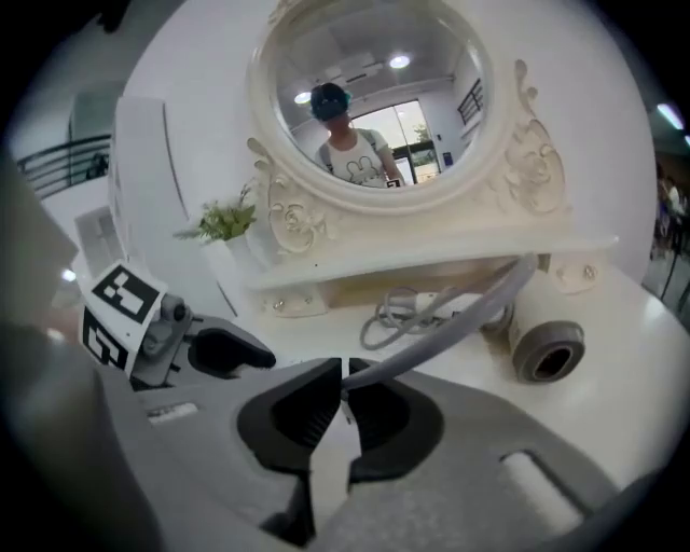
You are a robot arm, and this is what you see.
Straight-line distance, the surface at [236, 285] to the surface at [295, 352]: 528 mm.
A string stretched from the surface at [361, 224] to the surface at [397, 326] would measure 204 mm.
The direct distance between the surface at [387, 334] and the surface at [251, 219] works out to 427 mm.
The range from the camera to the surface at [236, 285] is 595 mm.
